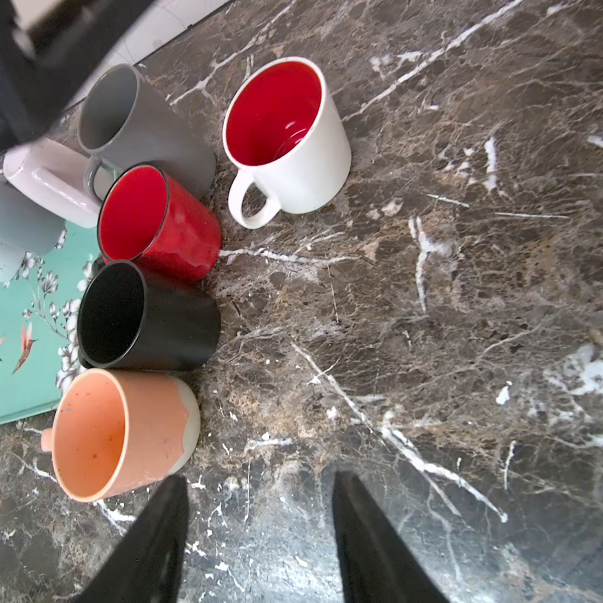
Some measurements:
- In a list sorted by increasing x-coordinate, would an object exactly at the image centre come before or after the grey mug near (131,130)?
A. after
B. before
- A. after
- If a robot wrongly reported which side of the grey mug near (131,130) the white mug near (272,130) is on, what did it report, left or right?
A. left
B. right
- A. left
- Tap the black mug near (148,323) on its side nearest the white mug near (272,130). Does it scoot left or right as the camera sees it?
A. right
B. left
- B. left
- Want the teal floral tray near (7,365) closer to the image centre? Push it from which side, right or left?
A. right
B. left
- B. left
